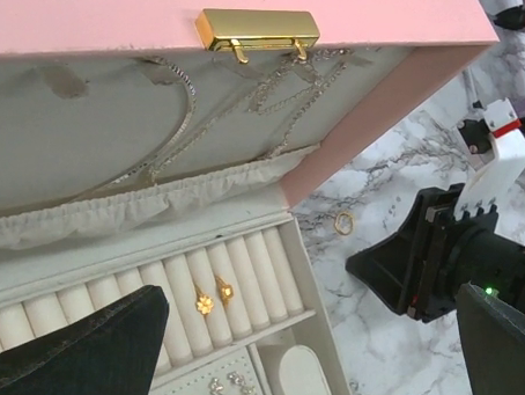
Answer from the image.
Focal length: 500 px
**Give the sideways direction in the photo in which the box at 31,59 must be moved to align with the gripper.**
right

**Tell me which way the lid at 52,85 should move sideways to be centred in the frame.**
right

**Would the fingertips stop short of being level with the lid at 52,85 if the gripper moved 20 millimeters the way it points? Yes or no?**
yes

